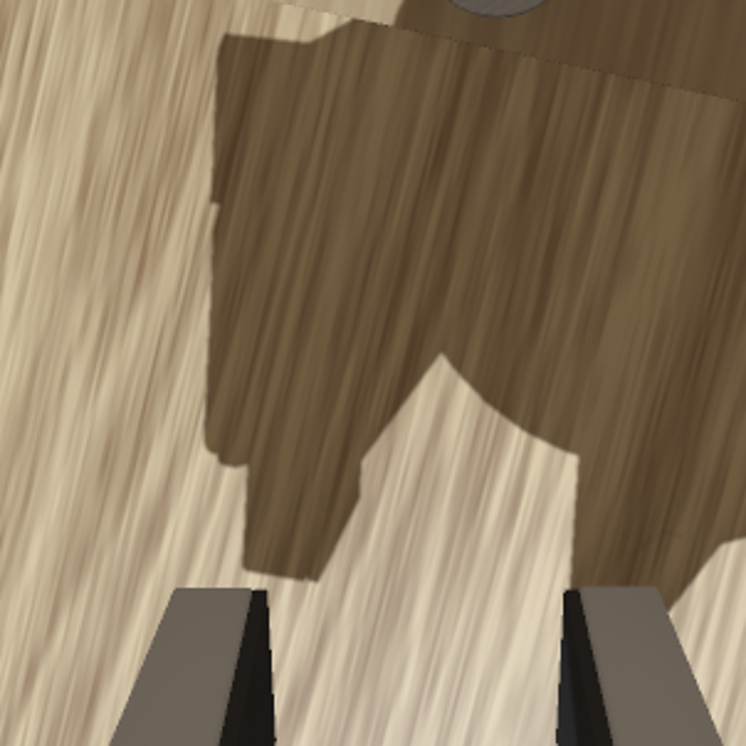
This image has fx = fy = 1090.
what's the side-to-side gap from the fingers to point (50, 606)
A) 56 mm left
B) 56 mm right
A
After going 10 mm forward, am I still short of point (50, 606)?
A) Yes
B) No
A
